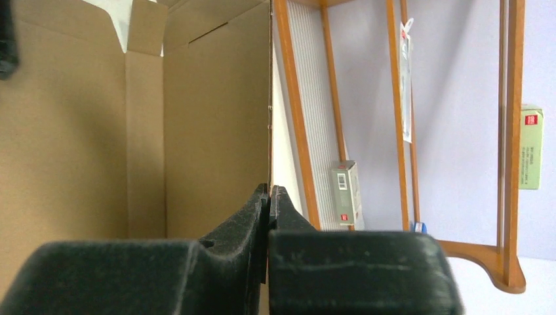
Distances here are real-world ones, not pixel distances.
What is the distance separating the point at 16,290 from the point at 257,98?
14.3 cm

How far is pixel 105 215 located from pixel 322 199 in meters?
0.365

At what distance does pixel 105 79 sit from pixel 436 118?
1.833 feet

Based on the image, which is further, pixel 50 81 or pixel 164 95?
pixel 164 95

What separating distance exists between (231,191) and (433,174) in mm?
567

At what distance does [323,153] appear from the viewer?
0.526 meters

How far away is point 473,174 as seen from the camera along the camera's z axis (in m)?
0.579

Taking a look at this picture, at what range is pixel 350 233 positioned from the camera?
0.113 ft

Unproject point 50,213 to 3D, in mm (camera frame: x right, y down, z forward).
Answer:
(-147, 36, 178)

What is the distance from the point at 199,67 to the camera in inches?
8.05

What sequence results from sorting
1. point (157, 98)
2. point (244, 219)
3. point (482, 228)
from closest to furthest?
point (244, 219), point (157, 98), point (482, 228)

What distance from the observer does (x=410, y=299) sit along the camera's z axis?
29 millimetres

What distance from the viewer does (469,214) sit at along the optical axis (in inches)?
24.60

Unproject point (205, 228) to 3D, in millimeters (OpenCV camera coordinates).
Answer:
(-55, 52, 203)

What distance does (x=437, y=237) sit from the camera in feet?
2.270

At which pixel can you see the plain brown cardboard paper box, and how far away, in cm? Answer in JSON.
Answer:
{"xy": [203, 131], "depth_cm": 20.2}

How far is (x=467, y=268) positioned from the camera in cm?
65.5
